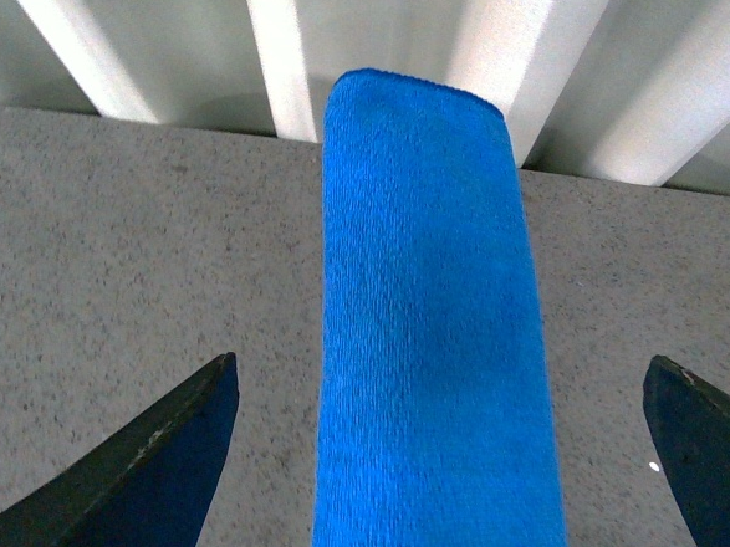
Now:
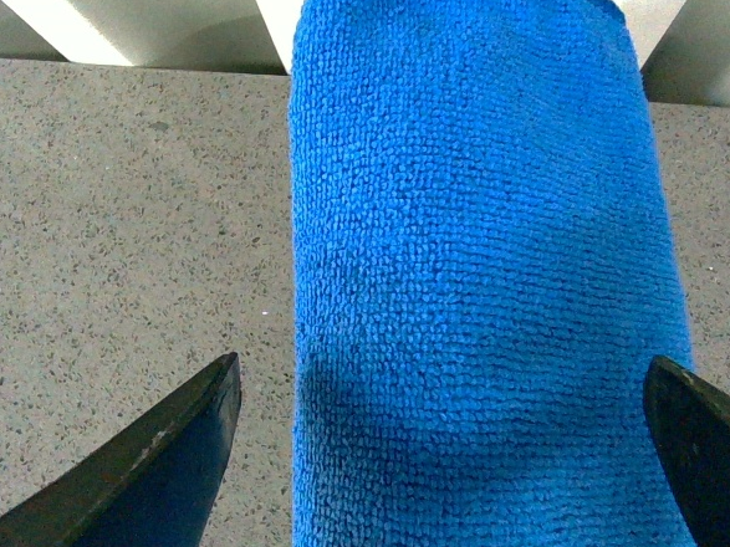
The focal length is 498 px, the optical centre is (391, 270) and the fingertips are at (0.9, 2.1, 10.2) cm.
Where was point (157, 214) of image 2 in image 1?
[176, 233]
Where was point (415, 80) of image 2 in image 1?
[392, 139]
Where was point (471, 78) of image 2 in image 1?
[420, 140]
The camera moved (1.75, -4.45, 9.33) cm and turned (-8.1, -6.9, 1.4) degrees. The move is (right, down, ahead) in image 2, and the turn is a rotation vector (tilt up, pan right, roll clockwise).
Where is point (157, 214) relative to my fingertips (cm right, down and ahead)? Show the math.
Same point in image 1: (176, 233)
Lens distortion: small
Without the rotation = (176, 233) rotated by (8.1, 6.9, -1.4) degrees = (239, 169)
Parallax in x = 239 - 157 = 82 px
Pixels from centre = 239 - 391 = -152 px
Depth = (focal length * move right - pixels from centre * move ahead) / parallax = (498 * 1.75 - (-152) * 9.33) / 82 = (871.5 - (-1418.16)) / 82 = 2289.66 / 82 = 27.9 cm
Right of the camera = (x - centre x) * depth / focal length = (157 - 391) * 27.9 / 498 = -13.1 cm
Down from the camera = (y - centre y) * depth / focal length = (214 - 270) * 27.9 / 498 = -3.1 cm
Offset = (right, down, depth) - fingertips = (-13.1, -3.1, 27.9) - (0.9, 2.1, 10.2) = (-14.0, -5.2, 17.7) cm
Between the fingers? no
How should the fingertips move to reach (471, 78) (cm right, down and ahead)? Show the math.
Same point in image 1: (420, 140)
Lens distortion: small, but the point shifts too little to triangulate reliably
Estimated depth ≈ 11.6 cm
Right of the camera = (x - centre x) * depth / focal length = (471 - 391) * 11.6 / 498 = 1.9 cm
Down from the camera = (y - centre y) * depth / focal length = (78 - 270) * 11.6 / 498 = -4.5 cm
Offset = (right, down, depth) - fingertips = (1.9, -4.5, 11.6) - (0.9, 2.1, 10.2) = (1.0, -6.6, 1.4) cm
Between the fingers? no
